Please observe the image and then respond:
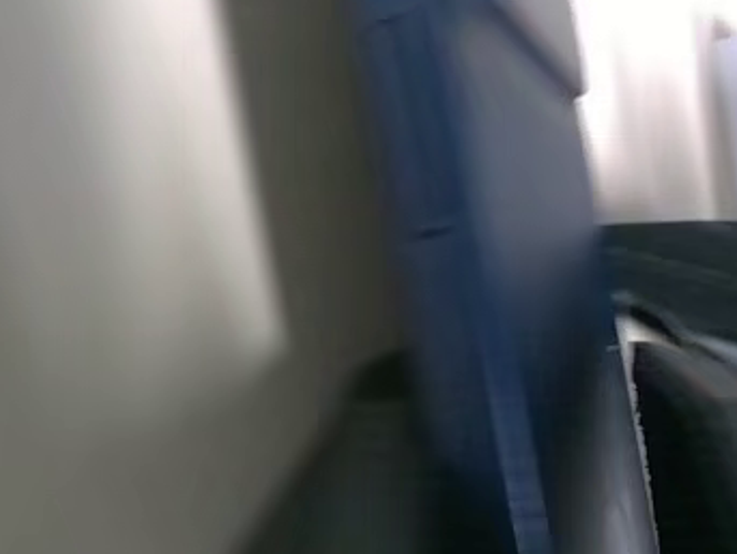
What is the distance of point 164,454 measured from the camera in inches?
2.95

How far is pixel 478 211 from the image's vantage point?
69 millimetres

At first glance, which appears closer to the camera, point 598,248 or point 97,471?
point 97,471

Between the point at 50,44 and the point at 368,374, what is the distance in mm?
39

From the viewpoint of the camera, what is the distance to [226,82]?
8.7 centimetres

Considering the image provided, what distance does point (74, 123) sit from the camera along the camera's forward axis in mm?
74

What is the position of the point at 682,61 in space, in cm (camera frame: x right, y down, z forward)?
(7.7, -5.3, 20.2)

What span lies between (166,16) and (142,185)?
1.8 centimetres

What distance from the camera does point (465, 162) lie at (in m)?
0.069

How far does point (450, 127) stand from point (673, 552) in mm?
44

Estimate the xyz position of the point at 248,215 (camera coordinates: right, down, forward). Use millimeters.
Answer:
(-12, -6, 86)

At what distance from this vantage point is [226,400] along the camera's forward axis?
0.265ft

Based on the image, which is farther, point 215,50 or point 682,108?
point 682,108

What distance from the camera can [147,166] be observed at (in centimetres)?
7.8

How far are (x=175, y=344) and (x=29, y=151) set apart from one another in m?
0.020

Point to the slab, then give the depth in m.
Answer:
(478, 209), 0.069 m

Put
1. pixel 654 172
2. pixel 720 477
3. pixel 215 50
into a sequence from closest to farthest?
1. pixel 720 477
2. pixel 215 50
3. pixel 654 172

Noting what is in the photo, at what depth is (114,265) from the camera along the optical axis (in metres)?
0.074
